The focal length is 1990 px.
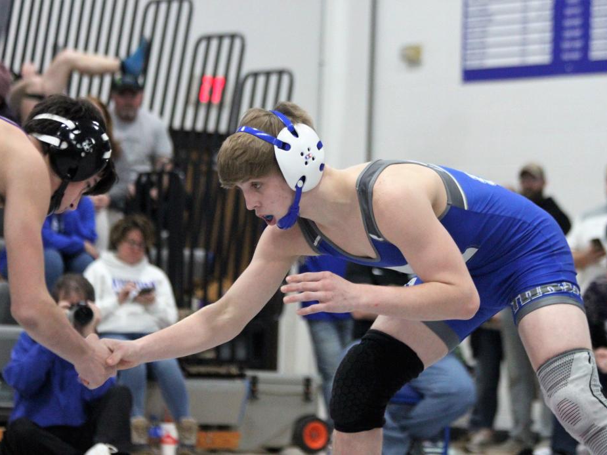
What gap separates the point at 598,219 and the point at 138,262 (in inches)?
107

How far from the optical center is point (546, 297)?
559 cm

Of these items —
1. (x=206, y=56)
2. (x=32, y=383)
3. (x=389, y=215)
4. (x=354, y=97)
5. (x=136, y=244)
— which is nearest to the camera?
(x=389, y=215)

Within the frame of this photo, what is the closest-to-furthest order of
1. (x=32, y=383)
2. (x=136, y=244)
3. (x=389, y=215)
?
(x=389, y=215) → (x=32, y=383) → (x=136, y=244)

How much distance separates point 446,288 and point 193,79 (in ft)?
39.6

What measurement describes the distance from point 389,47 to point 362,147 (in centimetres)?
87

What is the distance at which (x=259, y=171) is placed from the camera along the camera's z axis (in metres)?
5.24

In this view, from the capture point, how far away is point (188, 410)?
10.4 metres

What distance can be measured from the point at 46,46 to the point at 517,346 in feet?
16.7

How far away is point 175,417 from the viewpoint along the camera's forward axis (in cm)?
1038

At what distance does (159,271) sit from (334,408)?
497 cm

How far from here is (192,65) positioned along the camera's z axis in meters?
14.4

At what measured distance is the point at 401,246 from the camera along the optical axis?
5.23m

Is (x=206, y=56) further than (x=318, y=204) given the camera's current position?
Yes

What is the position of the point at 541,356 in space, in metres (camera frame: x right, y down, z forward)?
(0.65, 0.35, 5.47)

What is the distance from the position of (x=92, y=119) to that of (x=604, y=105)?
9357 millimetres

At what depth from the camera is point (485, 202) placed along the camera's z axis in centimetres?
583

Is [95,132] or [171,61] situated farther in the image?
[171,61]

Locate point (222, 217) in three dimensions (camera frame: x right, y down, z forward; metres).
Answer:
(-0.52, -0.07, 12.75)

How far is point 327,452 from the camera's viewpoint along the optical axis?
9.69m

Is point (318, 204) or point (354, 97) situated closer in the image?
point (318, 204)

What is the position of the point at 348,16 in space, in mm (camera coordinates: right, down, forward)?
(382, -1787, 16813)

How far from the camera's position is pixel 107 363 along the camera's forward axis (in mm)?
5921
